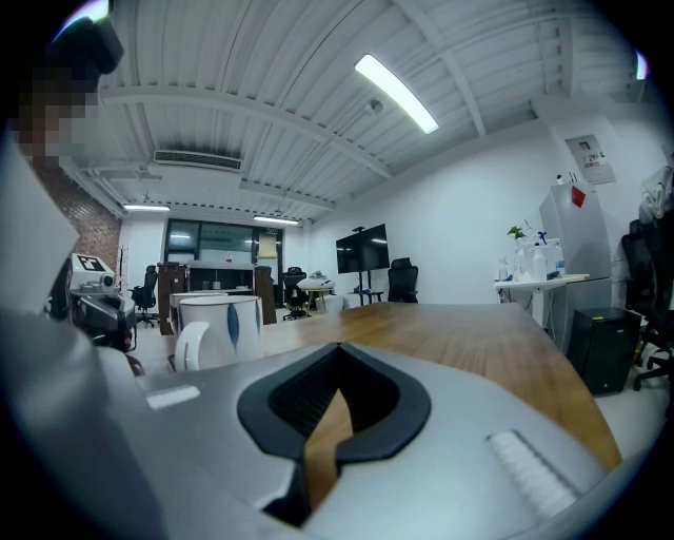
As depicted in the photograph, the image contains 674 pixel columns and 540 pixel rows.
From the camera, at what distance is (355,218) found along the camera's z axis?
351.8 centimetres

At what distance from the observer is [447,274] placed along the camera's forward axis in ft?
6.596

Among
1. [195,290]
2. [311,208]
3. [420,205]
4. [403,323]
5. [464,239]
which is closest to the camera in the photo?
[403,323]

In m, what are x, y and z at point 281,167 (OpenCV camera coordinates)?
(-1.102, -1.836, 2.597)

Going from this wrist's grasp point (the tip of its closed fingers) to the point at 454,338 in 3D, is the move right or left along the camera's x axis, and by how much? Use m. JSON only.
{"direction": "right", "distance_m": 0.226}

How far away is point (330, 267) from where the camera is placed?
4208 millimetres

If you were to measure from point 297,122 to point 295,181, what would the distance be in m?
1.585

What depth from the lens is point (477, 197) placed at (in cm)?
164.5

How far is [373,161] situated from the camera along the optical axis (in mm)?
2381

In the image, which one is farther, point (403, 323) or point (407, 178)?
point (407, 178)

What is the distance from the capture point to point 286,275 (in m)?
3.324

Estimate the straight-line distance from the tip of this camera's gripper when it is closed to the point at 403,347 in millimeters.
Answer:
208

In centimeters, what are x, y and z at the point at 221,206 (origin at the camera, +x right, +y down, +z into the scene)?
(-325.9, -161.7, 360.6)

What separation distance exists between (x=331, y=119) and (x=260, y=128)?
99.1 cm

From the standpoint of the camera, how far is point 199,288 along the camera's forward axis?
149.4 centimetres

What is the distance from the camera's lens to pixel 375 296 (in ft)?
9.322

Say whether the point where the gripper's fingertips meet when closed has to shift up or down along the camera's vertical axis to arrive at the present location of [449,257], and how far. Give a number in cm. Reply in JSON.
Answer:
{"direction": "up", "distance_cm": 15.6}

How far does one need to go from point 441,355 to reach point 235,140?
3.092 meters

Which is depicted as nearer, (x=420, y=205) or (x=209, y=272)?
(x=209, y=272)

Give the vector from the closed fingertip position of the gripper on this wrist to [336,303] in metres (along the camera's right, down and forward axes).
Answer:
(-0.086, 0.832, 3.510)

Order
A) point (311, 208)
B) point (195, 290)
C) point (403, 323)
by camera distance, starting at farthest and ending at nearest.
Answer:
point (311, 208), point (195, 290), point (403, 323)

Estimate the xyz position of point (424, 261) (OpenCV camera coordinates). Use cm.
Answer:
(130.7, -6.3, 228.4)

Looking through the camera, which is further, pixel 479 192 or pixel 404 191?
pixel 404 191

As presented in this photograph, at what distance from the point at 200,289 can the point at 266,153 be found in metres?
2.304

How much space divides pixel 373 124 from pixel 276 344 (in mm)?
2656

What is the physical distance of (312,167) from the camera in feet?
8.721

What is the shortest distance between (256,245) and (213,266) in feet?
9.967
